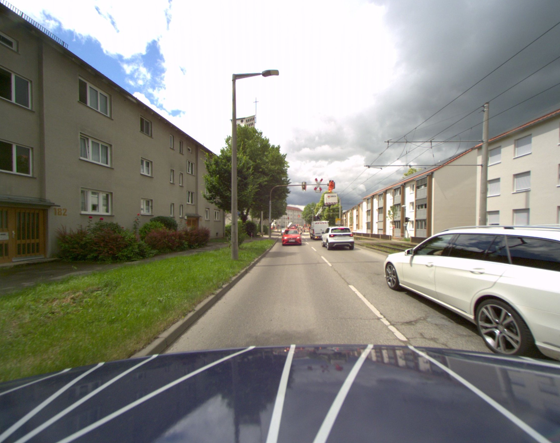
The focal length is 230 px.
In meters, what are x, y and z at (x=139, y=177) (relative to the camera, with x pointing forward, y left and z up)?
(15.02, 8.70, 2.68)

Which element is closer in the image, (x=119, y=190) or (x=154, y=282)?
(x=154, y=282)

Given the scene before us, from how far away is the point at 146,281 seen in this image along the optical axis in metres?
6.04

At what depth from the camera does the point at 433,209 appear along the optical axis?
2654 centimetres

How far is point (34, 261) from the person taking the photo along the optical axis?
31.8 feet

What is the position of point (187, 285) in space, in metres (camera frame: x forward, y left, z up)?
(5.60, 2.19, -1.54)

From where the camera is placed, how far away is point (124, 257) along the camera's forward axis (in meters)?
10.2

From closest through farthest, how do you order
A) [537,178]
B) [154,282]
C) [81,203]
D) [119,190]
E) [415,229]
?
[154,282] < [81,203] < [119,190] < [537,178] < [415,229]

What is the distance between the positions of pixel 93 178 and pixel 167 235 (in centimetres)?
429

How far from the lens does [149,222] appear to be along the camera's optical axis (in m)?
15.8

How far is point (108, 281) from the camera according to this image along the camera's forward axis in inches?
227

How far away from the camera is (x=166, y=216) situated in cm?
1764

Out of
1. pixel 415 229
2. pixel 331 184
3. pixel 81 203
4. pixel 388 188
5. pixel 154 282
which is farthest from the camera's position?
pixel 388 188

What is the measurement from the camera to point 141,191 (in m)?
15.2

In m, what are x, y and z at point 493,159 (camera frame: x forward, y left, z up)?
(18.65, -18.23, 5.25)

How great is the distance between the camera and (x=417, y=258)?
4.27 metres

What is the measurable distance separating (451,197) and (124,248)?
31774mm

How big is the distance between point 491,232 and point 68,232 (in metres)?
28.4

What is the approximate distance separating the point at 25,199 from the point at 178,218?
9.45 meters

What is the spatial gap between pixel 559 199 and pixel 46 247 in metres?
27.5

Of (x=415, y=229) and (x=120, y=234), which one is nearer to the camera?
(x=120, y=234)

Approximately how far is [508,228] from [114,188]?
27205mm

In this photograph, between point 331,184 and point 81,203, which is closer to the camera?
point 81,203
